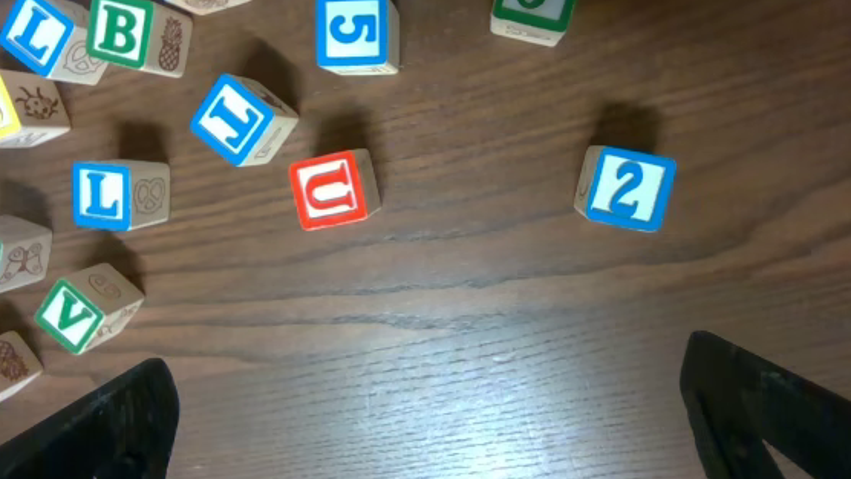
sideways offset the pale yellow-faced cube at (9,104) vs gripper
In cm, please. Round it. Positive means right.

-19

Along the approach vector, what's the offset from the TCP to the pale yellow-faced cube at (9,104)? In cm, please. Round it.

16

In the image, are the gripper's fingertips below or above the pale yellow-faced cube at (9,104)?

below

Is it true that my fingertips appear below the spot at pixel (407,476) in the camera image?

no

